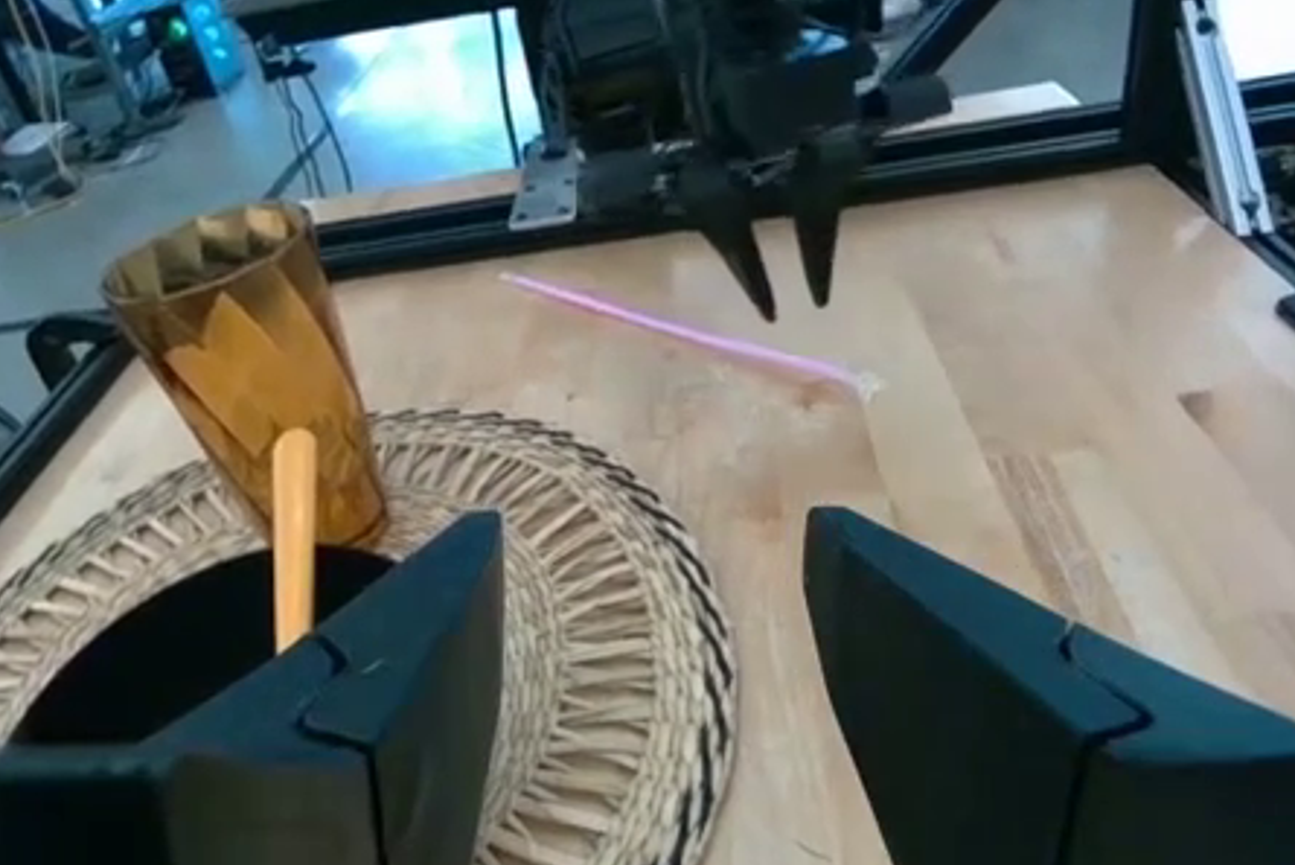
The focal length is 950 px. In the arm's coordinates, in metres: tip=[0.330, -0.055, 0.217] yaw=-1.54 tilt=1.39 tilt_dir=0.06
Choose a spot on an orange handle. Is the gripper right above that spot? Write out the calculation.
Orange handle: at (298, 455)
Where the gripper would land: below the picture
Offset right in the picture ≈ -0.139 m
Offset up in the picture ≈ 0.226 m
Picture right, in the arm's axes = (cos(yaw), sin(yaw)) = (cos(-1.54), sin(-1.54)) = (0.031, -1.000)
Picture up, in the arm's axes = (-sin(yaw), cos(yaw)) = (1.000, 0.031)
Move = offset right × picture right + offset up × picture up = -0.139 × (0.031, -1.000) + 0.226 × (1.000, 0.031) = (0.222, 0.146) m
Goal = tip + move = (0.330, -0.055) + (0.222, 0.146) = (0.552, 0.091) m
Distance to move = √(0.222² + 0.146²) = 0.266 m
Lined up (within 0.02 m)? 0.266 ≥ 0.02, so no
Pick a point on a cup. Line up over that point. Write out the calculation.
Cup: at (219, 295)
Where the gripper would land: below the picture
Offset right in the picture ≈ -0.155 m
Offset up in the picture ≈ 0.245 m
Picture right, in the arm's axes = (cos(yaw), sin(yaw)) = (cos(-1.54), sin(-1.54)) = (0.031, -1.000)
Picture up, in the arm's axes = (-sin(yaw), cos(yaw)) = (1.000, 0.031)
Move = offset right × picture right + offset up × picture up = -0.155 × (0.031, -1.000) + 0.245 × (1.000, 0.031) = (0.240, 0.163) m
Goal = tip + move = (0.330, -0.055) + (0.240, 0.163) = (0.570, 0.108) m
Distance to move = √(0.240² + 0.163²) = 0.290 m
Already lined up (within 0.02 m)? 0.290 ≥ 0.02, so no
